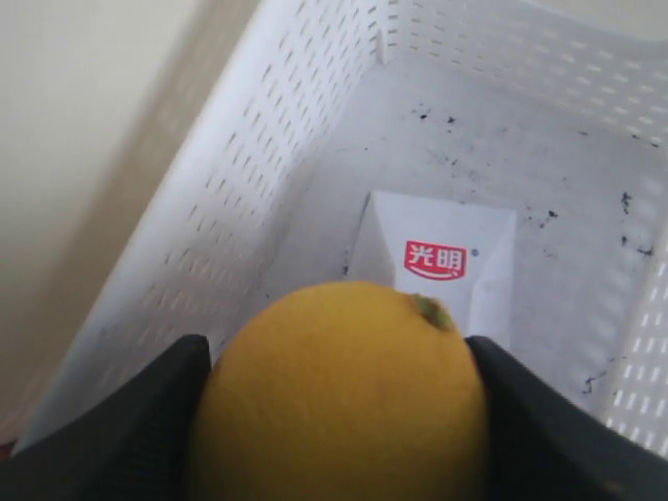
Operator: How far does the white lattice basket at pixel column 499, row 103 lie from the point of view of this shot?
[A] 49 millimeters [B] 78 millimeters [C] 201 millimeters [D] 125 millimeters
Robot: [C]
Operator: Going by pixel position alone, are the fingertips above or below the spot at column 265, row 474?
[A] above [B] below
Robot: [A]
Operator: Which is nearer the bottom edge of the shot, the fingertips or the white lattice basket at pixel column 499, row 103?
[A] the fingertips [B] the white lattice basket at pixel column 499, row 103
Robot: [A]
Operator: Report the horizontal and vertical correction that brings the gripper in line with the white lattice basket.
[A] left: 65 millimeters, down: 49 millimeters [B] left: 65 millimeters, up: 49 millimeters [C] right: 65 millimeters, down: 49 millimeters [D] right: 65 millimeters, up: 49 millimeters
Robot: [D]
